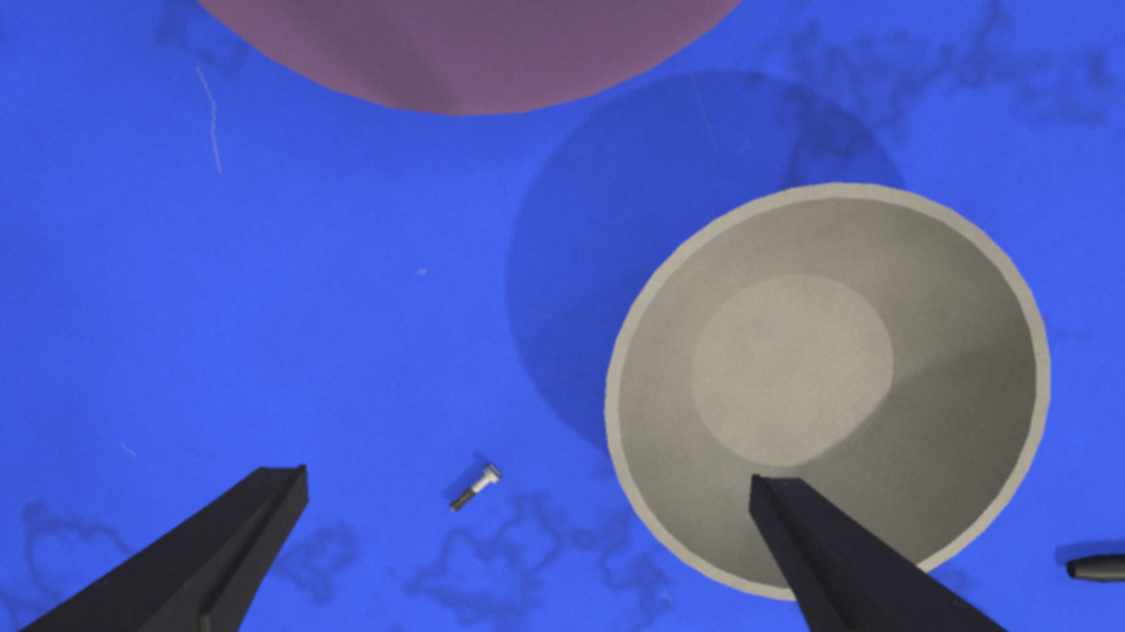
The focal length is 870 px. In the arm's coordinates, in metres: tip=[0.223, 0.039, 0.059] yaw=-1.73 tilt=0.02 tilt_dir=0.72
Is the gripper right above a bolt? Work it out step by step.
Bolt: at (477, 486)
Where the gripper would land: (536, 346)
Error right in the picture ≈ -0.014 m
Error up in the picture ≈ -0.037 m
Picture right, in the arm's axes = (cos(yaw), sin(yaw)) = (cos(-1.73), sin(-1.73)) = (-0.159, -0.987)
Picture up, in the arm's axes = (-sin(yaw), cos(yaw)) = (0.987, -0.159)
Move = error right * picture right + error up * picture up = -0.014 * (-0.159, -0.987) + (-0.037) * (0.987, -0.159) = (-0.034, 0.020) m
Target = tip + move = (0.223, 0.039) + (-0.034, 0.020) = (0.189, 0.059) m
Length of the move = sqrt((-0.034)^2 + 0.020^2) = 0.039 m
Lined up (within 0.02 m)? 0.039 >= 0.02, so no
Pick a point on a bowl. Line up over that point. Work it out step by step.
Bowl: at (827, 377)
Where the gripper would land: (536, 346)
Error right in the picture ≈ 0.074 m
Error up in the picture ≈ -0.005 m
Picture right, in the arm's axes = (cos(yaw), sin(yaw)) = (cos(-1.73), sin(-1.73)) = (-0.159, -0.987)
Picture up, in the arm's axes = (-sin(yaw), cos(yaw)) = (0.987, -0.159)
Move = error right * picture right + error up * picture up = 0.074 * (-0.159, -0.987) + (-0.005) * (0.987, -0.159) = (-0.017, -0.072) m
Target = tip + move = (0.223, 0.039) + (-0.017, -0.072) = (0.206, -0.033) m
Length of the move = sqrt((-0.017)^2 + (-0.072)^2) = 0.074 m
Lined up before moving (within 0.02 m)? 0.074 >= 0.02, so no
